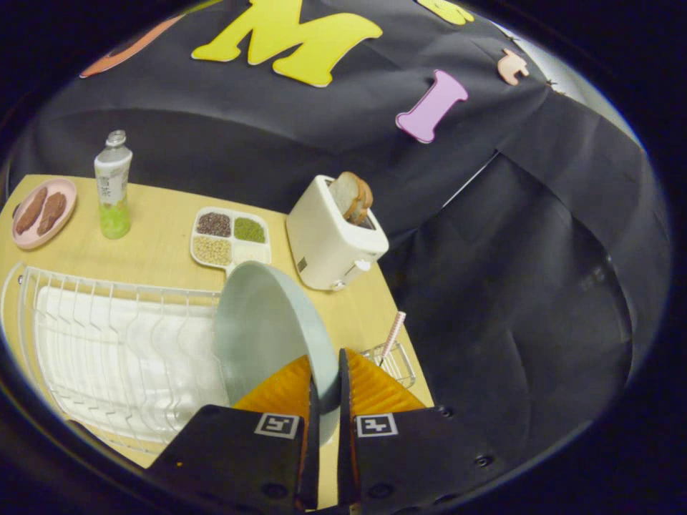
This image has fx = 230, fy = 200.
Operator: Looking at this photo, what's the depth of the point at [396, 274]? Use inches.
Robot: 42.3 inches or so.
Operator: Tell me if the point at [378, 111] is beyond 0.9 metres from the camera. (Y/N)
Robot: N
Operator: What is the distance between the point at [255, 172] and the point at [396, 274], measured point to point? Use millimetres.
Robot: About 794 millimetres, straight-line.
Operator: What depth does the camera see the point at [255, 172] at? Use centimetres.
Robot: 57.0 centimetres from the camera.
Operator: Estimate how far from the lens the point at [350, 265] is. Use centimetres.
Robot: It's roughly 47.3 centimetres from the lens.
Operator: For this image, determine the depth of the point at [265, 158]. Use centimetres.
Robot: 54.2 centimetres or so.
